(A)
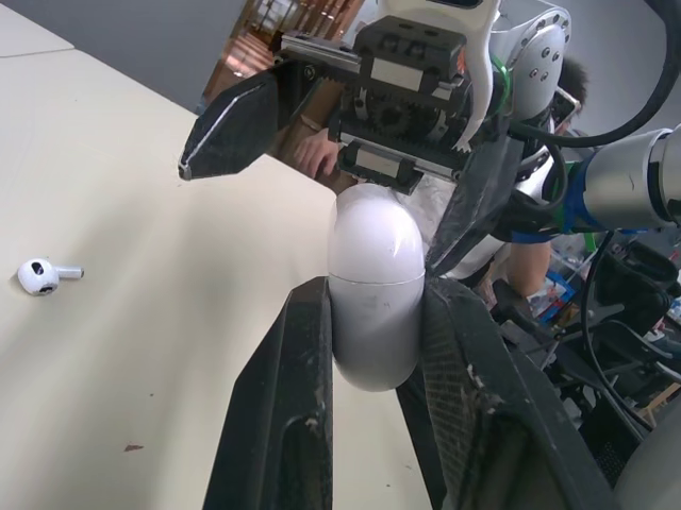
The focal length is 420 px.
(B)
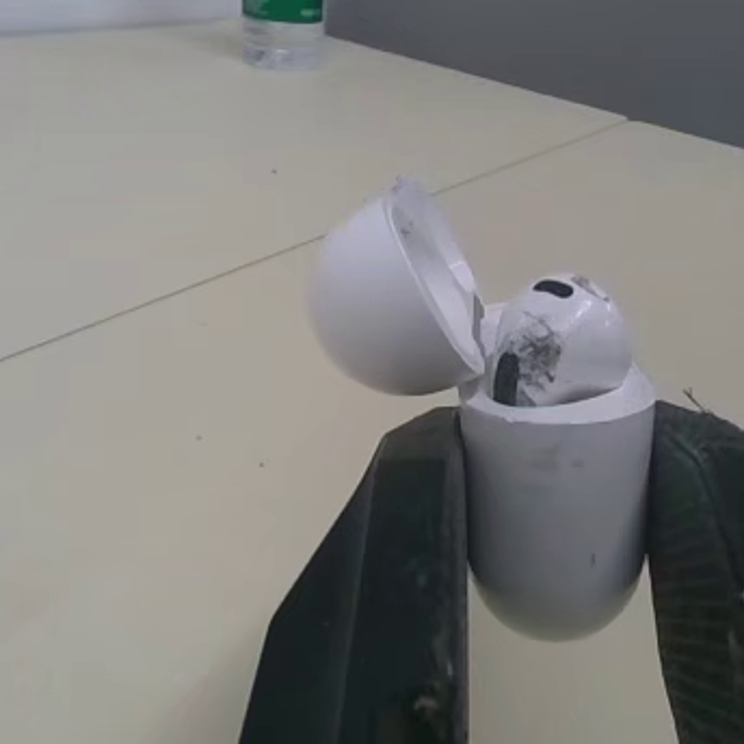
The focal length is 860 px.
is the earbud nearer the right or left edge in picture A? left
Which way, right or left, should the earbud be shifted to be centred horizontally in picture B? left
